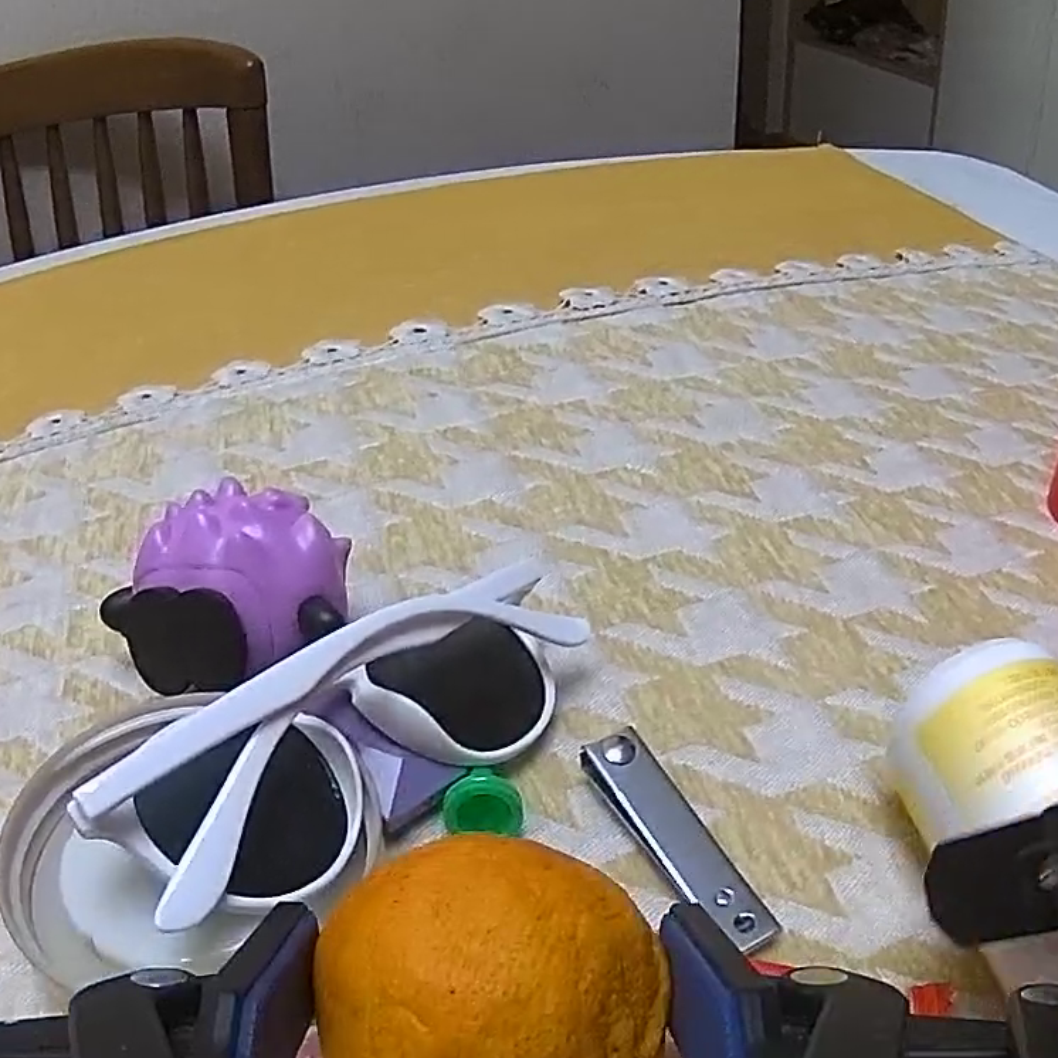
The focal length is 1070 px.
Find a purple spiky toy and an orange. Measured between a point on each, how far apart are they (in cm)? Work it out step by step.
Purple spiky toy: pixel (243, 575), depth ≈ 22.8 cm
Orange: pixel (487, 977), depth ≈ 12.7 cm
Difference across the image ≈ 7.9 cm
Depth difference = 22.8 - 12.7 = 10.1 cm
Straight-line distance = √(difference across the image² + depth difference²) = √(7.9² + 10.1²) = 12.8 cm
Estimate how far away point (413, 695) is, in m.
0.222
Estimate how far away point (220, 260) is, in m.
0.461
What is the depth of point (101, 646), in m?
0.271
